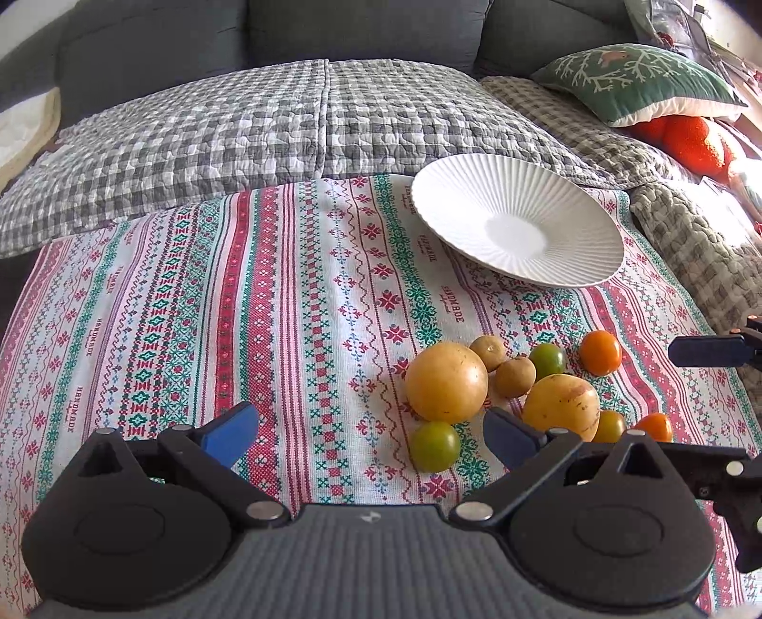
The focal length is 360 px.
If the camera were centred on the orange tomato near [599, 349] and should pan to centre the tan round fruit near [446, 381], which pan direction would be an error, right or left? Right
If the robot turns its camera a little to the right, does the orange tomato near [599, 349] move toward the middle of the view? Yes
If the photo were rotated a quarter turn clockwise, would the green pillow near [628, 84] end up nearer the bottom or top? Bottom
